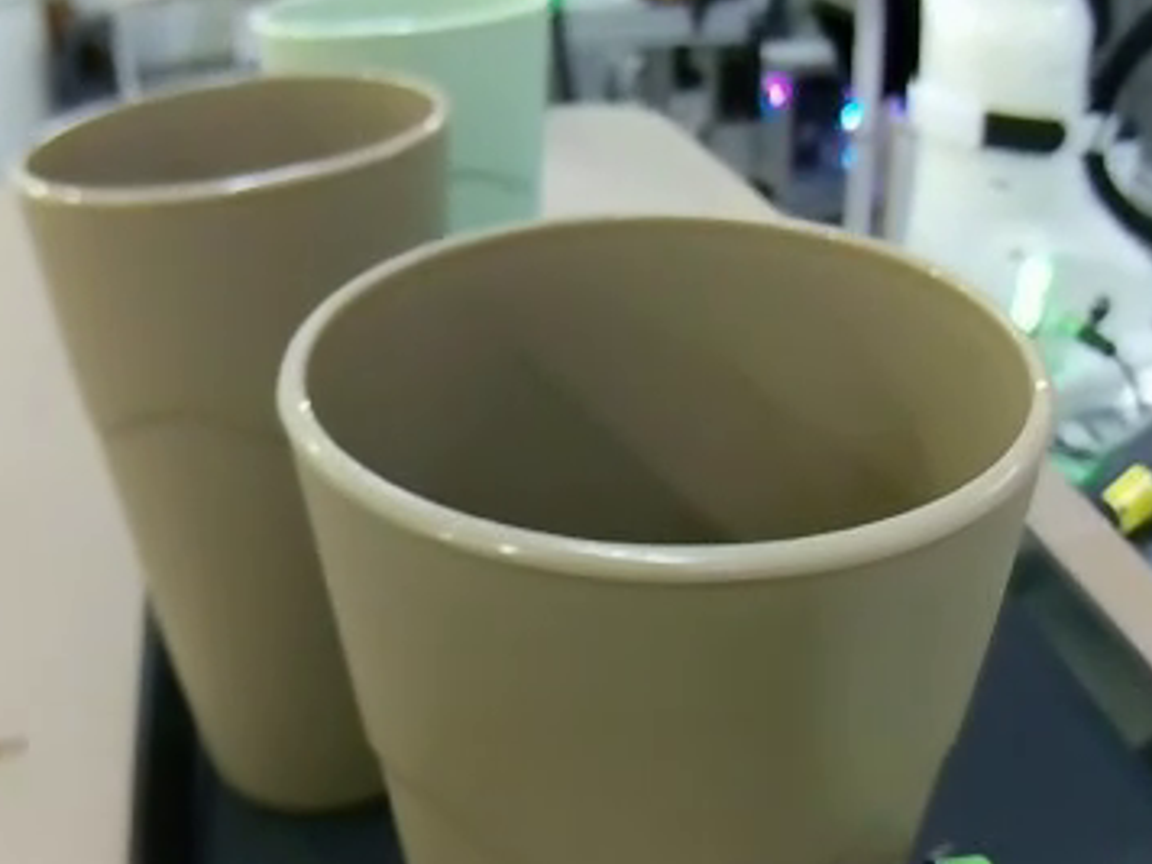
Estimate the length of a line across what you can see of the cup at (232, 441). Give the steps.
Actual size ≈ 16.8 cm
Edge pixels: (232, 82), (232, 784)
Size in the image = 784 - 82 = 702 px
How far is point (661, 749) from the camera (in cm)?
10.6
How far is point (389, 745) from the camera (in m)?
0.13
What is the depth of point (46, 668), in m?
0.33
